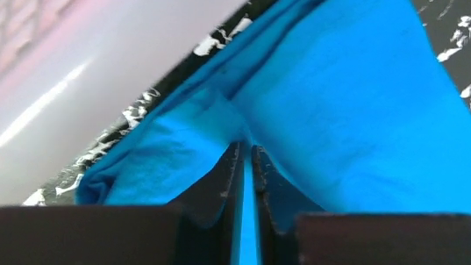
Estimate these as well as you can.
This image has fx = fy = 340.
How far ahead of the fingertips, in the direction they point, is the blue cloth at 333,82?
5.3 centimeters
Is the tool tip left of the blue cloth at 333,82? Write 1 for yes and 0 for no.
1
